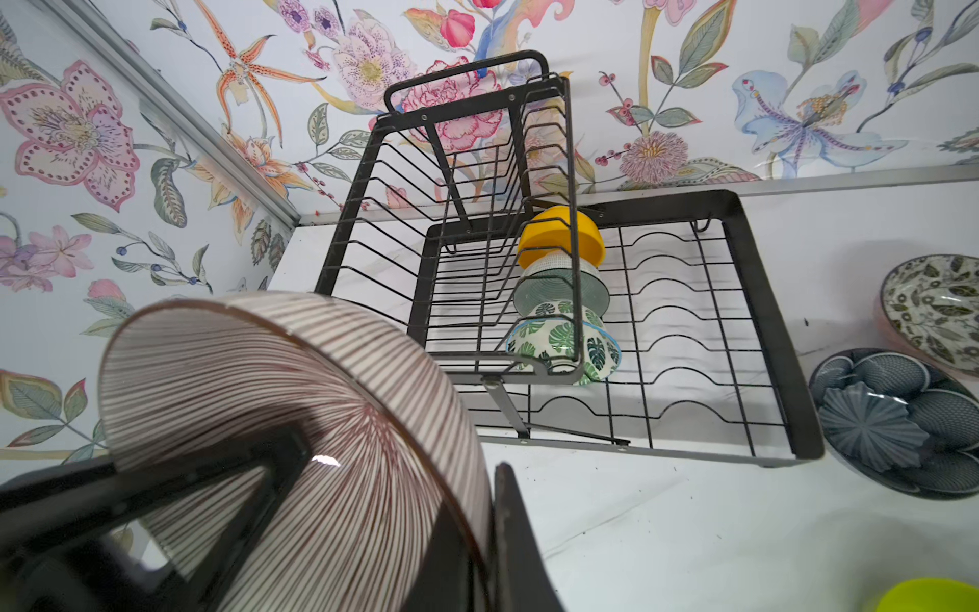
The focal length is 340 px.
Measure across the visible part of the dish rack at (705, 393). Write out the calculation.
Actual span ~ 49.1 cm
Edges: (368, 143), (806, 460)
Span in pixels = sqrt((806 - 368)**2 + (460 - 143)**2) = 541 px
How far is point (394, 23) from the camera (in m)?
0.425
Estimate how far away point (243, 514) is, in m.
0.110
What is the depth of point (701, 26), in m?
0.381
